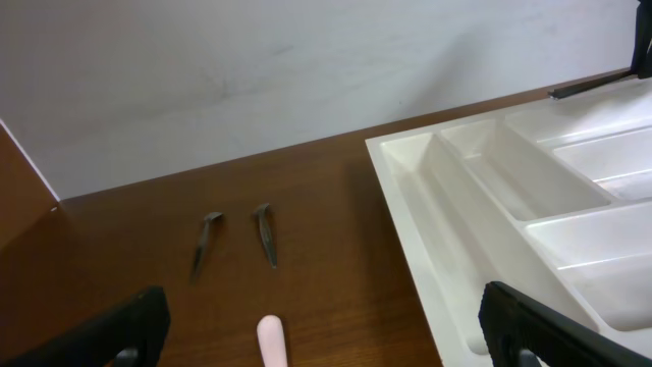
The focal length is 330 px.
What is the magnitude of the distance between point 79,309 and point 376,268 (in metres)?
0.337

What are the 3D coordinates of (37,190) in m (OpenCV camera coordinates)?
(-0.550, 0.011, 0.620)

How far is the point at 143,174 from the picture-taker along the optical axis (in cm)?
63.4

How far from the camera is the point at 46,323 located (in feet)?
1.194

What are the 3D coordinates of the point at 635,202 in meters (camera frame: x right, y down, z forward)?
(0.242, 0.014, 0.257)

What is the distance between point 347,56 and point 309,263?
0.364 metres

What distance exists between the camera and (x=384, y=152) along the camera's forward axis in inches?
17.30

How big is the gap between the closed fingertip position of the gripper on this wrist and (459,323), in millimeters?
209

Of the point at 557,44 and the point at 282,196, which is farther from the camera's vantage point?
the point at 557,44

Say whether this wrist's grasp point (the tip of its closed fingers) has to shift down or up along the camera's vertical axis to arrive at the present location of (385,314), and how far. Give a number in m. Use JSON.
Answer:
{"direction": "down", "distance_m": 0.076}

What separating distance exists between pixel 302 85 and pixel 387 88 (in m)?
0.151

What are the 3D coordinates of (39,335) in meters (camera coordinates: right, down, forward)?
(-0.309, 0.162, 0.351)

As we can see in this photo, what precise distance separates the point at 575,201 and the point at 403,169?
0.197 m

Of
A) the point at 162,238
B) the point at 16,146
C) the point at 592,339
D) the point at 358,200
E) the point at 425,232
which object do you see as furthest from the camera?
the point at 16,146

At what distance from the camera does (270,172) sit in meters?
0.550

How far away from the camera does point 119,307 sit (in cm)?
7.6

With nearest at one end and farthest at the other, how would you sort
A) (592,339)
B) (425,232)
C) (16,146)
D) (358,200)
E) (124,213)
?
1. (592,339)
2. (425,232)
3. (358,200)
4. (124,213)
5. (16,146)

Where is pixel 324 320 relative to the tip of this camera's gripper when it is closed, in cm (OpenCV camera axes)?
(-0.2, 8.5, 19.3)

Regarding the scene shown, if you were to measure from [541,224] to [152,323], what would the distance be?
0.278 metres

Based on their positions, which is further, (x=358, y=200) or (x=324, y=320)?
(x=358, y=200)

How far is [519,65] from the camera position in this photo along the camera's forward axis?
579 mm

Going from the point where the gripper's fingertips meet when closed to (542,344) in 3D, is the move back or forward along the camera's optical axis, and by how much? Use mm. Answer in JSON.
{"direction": "back", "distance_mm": 26}

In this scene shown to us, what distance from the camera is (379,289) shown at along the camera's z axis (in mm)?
303

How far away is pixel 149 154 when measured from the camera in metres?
0.615

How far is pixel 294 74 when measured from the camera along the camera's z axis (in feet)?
1.847

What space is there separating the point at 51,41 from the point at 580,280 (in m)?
0.758

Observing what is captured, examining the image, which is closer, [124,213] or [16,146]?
[124,213]
